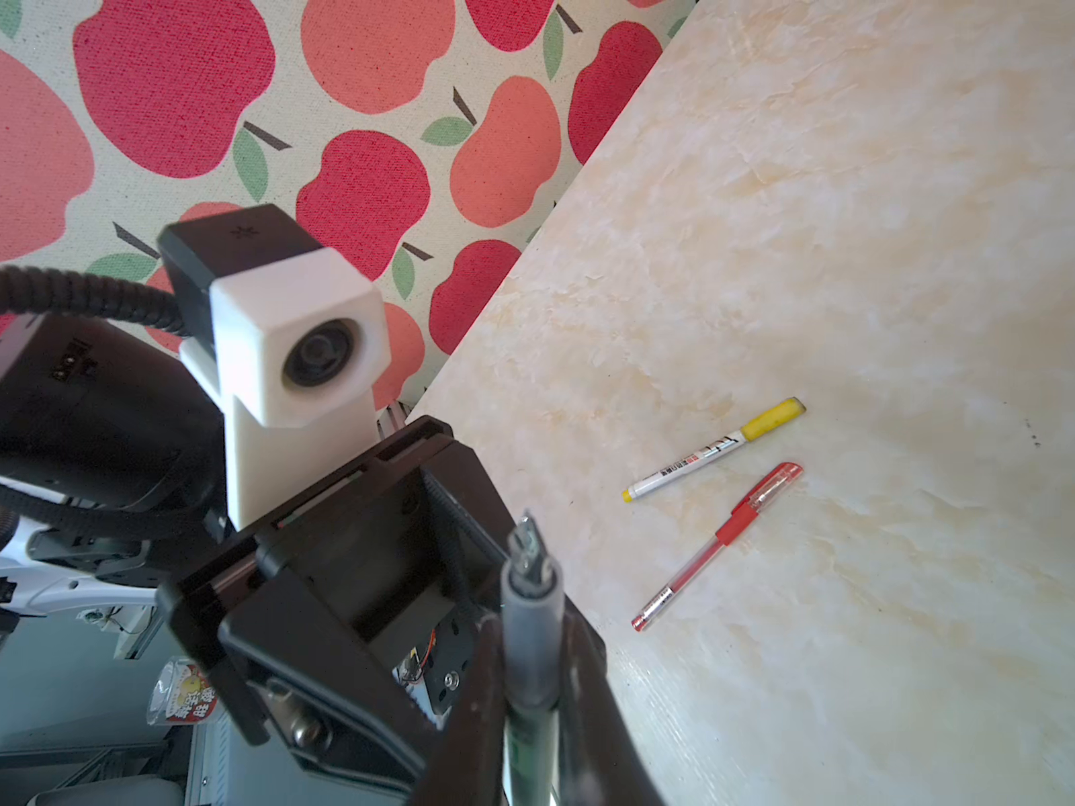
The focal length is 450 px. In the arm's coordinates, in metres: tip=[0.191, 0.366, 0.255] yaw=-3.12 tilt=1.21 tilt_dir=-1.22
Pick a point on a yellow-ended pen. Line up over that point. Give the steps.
Yellow-ended pen: at (789, 410)
Going straight down, the gripper lands at: (814, 691)
Offset right in the picture ≈ 0.038 m, after correcting for the viewing angle (in raw pixels, the point is left of the landing spot)
Offset up in the picture ≈ 0.148 m
Picture right, in the arm's axes = (cos(yaw), sin(yaw)) = (cos(-3.12), sin(-3.12)) = (-1.000, -0.022)
Picture up, in the arm's axes = (-sin(yaw), cos(yaw)) = (0.022, -1.000)
Move = offset right × picture right + offset up × picture up = 0.038 × (-1.000, -0.022) + 0.148 × (0.022, -1.000) = (-0.035, -0.149) m
Target = tip + move = (0.191, 0.366) + (-0.035, -0.149) = (0.156, 0.217) m
Length of the move = √((-0.035)² + (-0.149)²) = 0.153 m
Lined up already (within 0.02 m)? 0.153 ≥ 0.02, so no
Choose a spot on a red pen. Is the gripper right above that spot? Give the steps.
Red pen: at (785, 474)
Going straight down, the gripper lands at: (814, 691)
Offset right in the picture ≈ 0.022 m, after correcting for the viewing angle (in raw pixels, the point is left of the landing spot)
Offset up in the picture ≈ 0.111 m
Picture right, in the arm's axes = (cos(yaw), sin(yaw)) = (cos(-3.12), sin(-3.12)) = (-1.000, -0.022)
Picture up, in the arm's axes = (-sin(yaw), cos(yaw)) = (0.022, -1.000)
Move = offset right × picture right + offset up × picture up = 0.022 × (-1.000, -0.022) + 0.111 × (0.022, -1.000) = (-0.020, -0.111) m
Target = tip + move = (0.191, 0.366) + (-0.020, -0.111) = (0.171, 0.255) m
Length of the move = √((-0.020)² + (-0.111)²) = 0.113 m
Lined up (within 0.02 m)? 0.113 ≥ 0.02, so no
